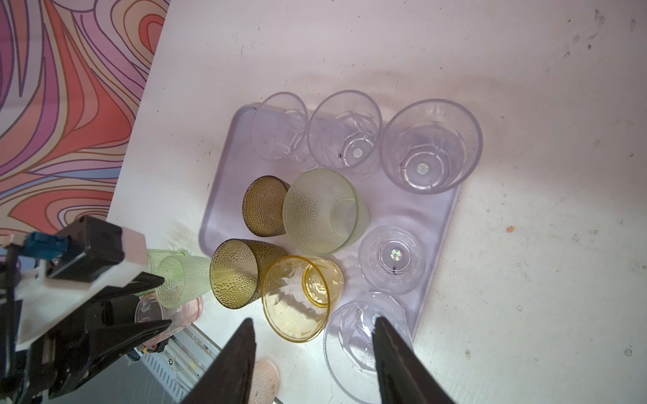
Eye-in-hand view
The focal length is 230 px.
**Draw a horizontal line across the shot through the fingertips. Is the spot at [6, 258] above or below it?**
above

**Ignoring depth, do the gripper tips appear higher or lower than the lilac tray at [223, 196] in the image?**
lower

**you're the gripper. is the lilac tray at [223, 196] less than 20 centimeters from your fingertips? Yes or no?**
no

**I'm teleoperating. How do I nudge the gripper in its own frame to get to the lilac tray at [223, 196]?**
left 15.6 centimeters; down 9.4 centimeters; forward 32.0 centimeters

